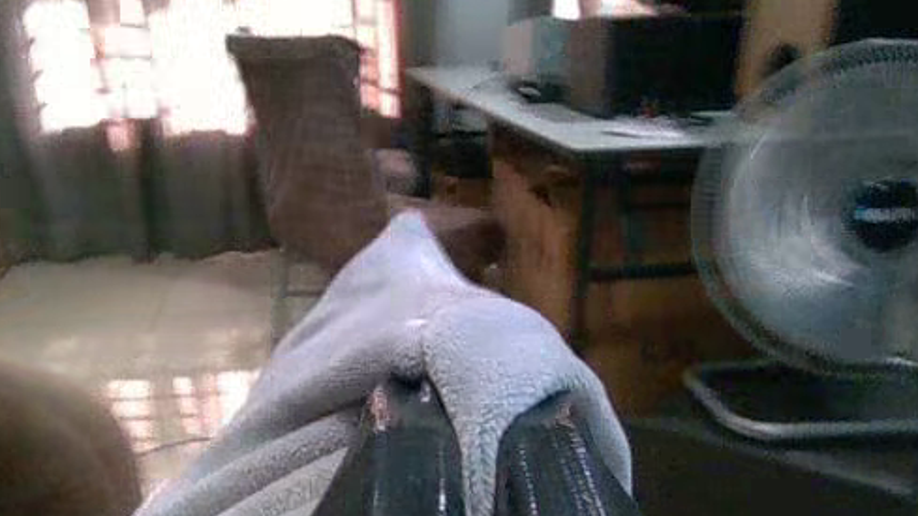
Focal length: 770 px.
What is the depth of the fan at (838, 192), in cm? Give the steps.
Real span ≈ 49.2 cm
Edges: (838, 47), (838, 436)
Span in the image = 436 - 47 = 389 px
Distance = focal length × real span / span in the image = 770 × 49.2 / 389 = 97.4 cm
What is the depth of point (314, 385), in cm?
11.3
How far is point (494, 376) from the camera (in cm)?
8.8
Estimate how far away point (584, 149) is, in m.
1.079
